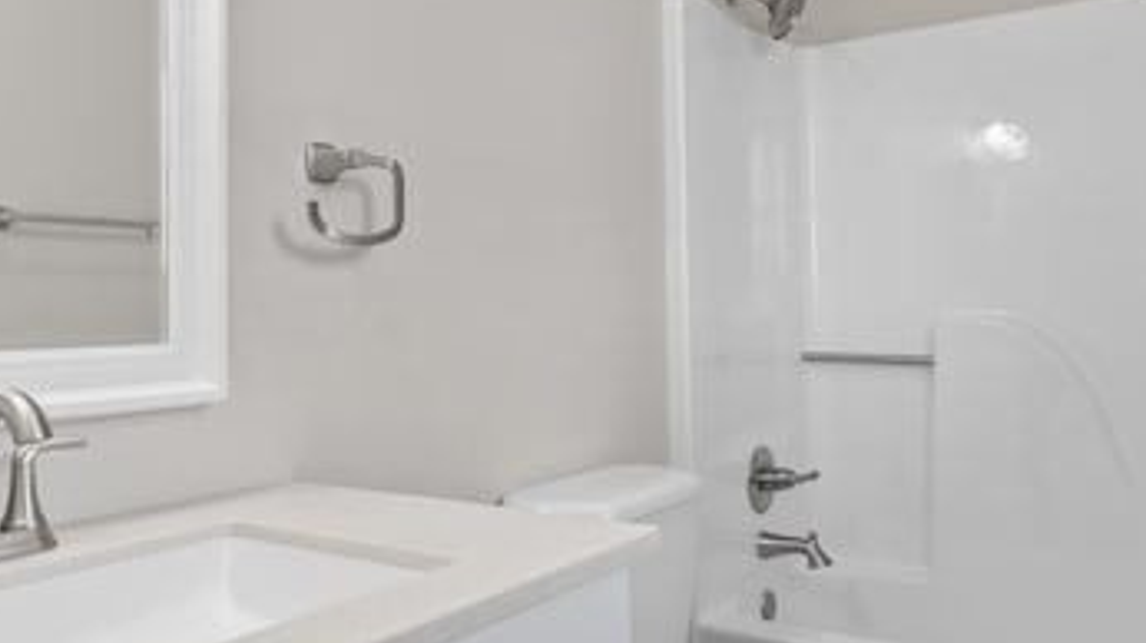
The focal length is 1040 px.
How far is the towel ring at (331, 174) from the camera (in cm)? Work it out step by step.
Edge pixels: (354, 146), (354, 248)
True size ≈ 14.2 cm
Size in the image = 248 - 146 = 102 px
Depth = focal length * true size / size in the image = 1040 * 14.2 / 102 = 144.8 cm
